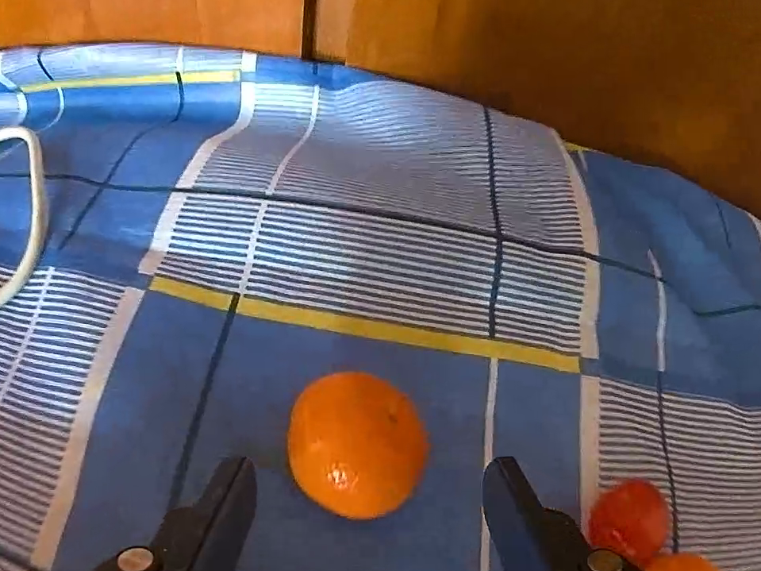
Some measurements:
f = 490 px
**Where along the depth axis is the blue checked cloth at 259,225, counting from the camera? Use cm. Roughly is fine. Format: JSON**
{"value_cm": 18}

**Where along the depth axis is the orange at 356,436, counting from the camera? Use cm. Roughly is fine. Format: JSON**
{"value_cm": 12}

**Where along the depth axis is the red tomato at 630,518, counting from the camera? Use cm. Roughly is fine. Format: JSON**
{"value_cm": 13}

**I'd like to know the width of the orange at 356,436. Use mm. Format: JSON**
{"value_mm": 38}

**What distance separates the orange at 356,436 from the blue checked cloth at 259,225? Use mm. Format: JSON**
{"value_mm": 101}

